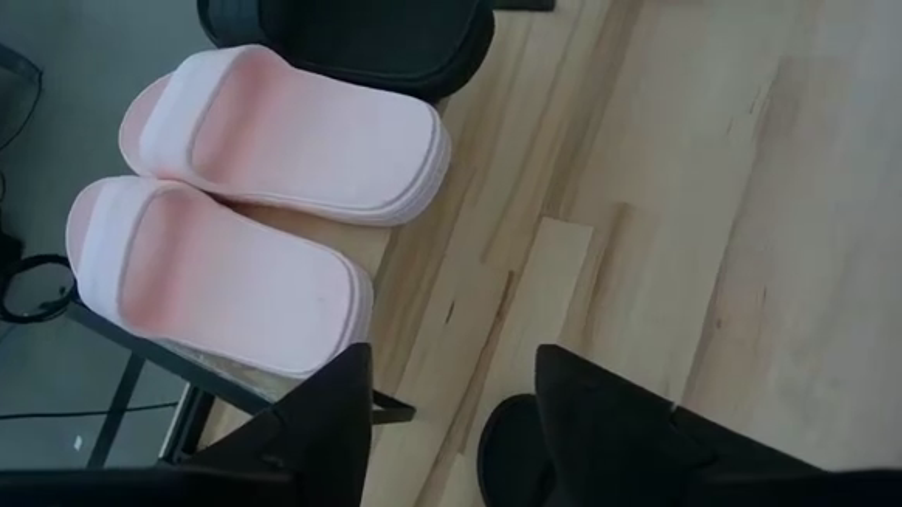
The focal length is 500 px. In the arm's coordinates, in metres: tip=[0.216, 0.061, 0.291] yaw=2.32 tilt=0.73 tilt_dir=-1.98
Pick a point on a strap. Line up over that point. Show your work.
Strap: pixel (177, 117)
Going straight down, the gripper lands at: (560, 423)
Gap right in the image ~ -0.188 m
Gap up in the image ~ 0.169 m
Image right, in the arm's axes = (cos(yaw), sin(yaw)) = (cos(2.32), sin(2.32)) = (-0.681, 0.732)
Image up, in the arm's axes = (-sin(yaw), cos(yaw)) = (-0.732, -0.681)
Move = gap right * image right + gap up * image up = -0.188 * (-0.681, 0.732) + 0.169 * (-0.732, -0.681) = (0.004, -0.253) m
Goal = tip + move = (0.216, 0.061) + (0.004, -0.253) = (0.220, -0.192) m
Distance to move = sqrt(0.004**2 + (-0.253)**2) = 0.253 m
Lined up before moving (within 0.02 m)? 0.253 >= 0.02, so no
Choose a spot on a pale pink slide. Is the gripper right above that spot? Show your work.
Pale pink slide: pixel (205, 279)
Going straight down, the gripper lands at: (560, 423)
Gap right in the image ~ -0.185 m
Gap up in the image ~ 0.079 m
Image right, in the arm's axes = (cos(yaw), sin(yaw)) = (cos(2.32), sin(2.32)) = (-0.681, 0.732)
Image up, in the arm's axes = (-sin(yaw), cos(yaw)) = (-0.732, -0.681)
Move = gap right * image right + gap up * image up = -0.185 * (-0.681, 0.732) + 0.079 * (-0.732, -0.681) = (0.068, -0.189) m
Goal = tip + move = (0.216, 0.061) + (0.068, -0.189) = (0.284, -0.128) m
Distance to move = sqrt(0.068**2 + (-0.189)**2) = 0.201 m
Lined up (within 0.02 m)? 0.201 >= 0.02, so no
